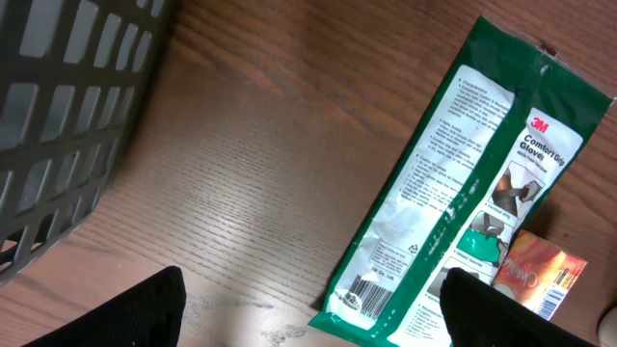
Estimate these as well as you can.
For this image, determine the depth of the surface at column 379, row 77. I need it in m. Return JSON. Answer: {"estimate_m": 0.254}
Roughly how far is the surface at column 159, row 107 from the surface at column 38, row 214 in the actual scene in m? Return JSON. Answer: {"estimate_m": 0.123}
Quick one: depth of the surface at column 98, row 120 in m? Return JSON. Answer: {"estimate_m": 0.173}
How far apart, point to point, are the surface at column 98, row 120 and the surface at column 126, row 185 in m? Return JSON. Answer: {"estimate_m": 0.106}
